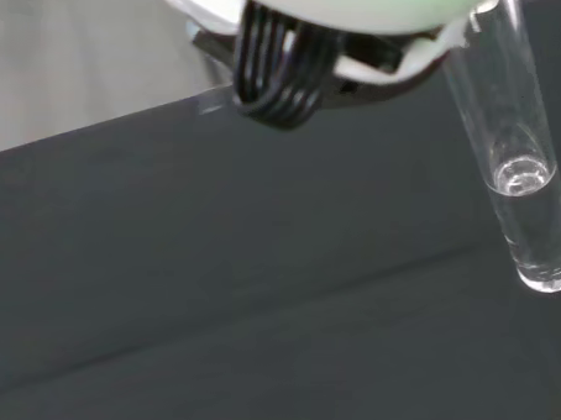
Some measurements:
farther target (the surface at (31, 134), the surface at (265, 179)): surface at (31, 134)
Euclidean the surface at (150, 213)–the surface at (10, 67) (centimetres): 46.3
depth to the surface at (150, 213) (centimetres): 64.1
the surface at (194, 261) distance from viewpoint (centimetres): 58.1
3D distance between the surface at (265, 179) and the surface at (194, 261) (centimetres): 10.4
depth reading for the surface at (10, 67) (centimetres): 99.6
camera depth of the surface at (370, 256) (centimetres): 54.1
